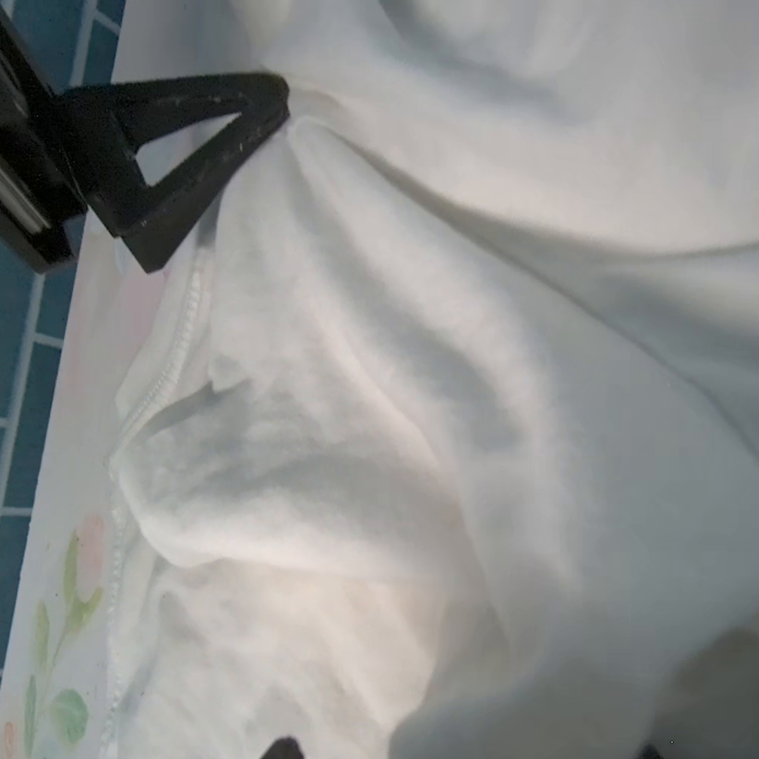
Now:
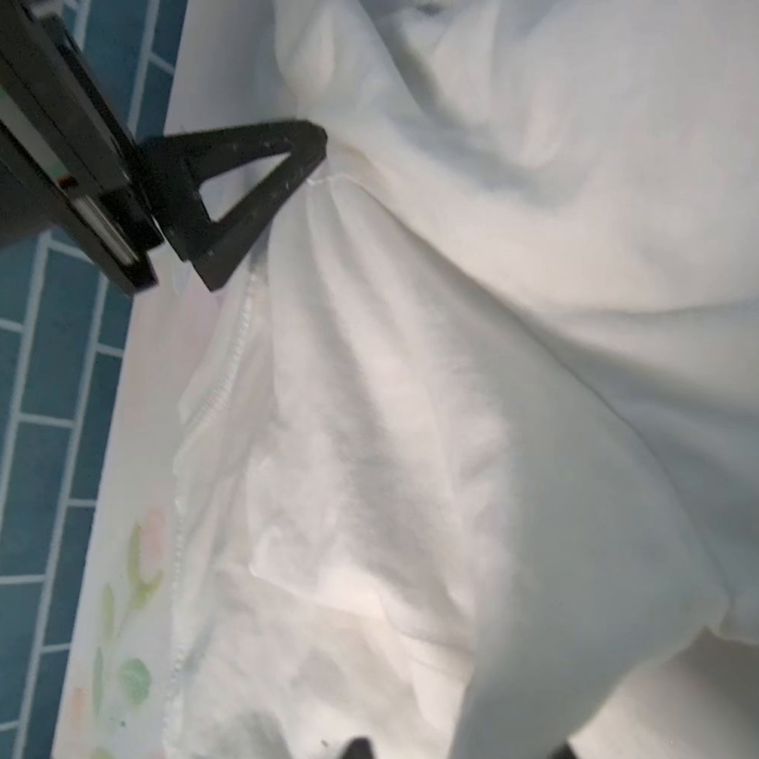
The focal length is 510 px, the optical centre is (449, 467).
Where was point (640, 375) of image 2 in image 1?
[692, 338]
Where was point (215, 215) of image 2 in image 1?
[151, 180]
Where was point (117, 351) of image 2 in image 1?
[57, 341]
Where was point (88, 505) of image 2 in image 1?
[23, 513]
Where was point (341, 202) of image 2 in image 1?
[302, 150]
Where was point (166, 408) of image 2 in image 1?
[107, 403]
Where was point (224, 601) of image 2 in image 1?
[168, 627]
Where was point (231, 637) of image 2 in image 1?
[176, 669]
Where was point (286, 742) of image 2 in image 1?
out of view
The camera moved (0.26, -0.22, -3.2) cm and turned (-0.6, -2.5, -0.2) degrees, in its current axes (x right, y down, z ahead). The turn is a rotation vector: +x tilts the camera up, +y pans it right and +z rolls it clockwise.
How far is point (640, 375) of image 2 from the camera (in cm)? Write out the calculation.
Same point in image 1: (692, 338)
Lens distortion: small
Without the rotation = (692, 338) rotated by (0.6, 2.5, 0.2) degrees = (721, 330)
Disparity in x = 721 - 640 = 81 px
Pixels from centre = 721 - 449 = 272 px
Depth = (focal length × move right - pixels from centre × move ahead) / disparity = (510 × 0.26 - 272 × (-3.2)) / 81 = (132.6 - (-870.4)) / 81 = 1003 / 81 = 12.4 cm
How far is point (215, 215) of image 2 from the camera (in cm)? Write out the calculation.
Same point in image 1: (151, 180)
Lens distortion: small, but non-square pixels can throw off triangulation
Depth ≈ 25.0 cm
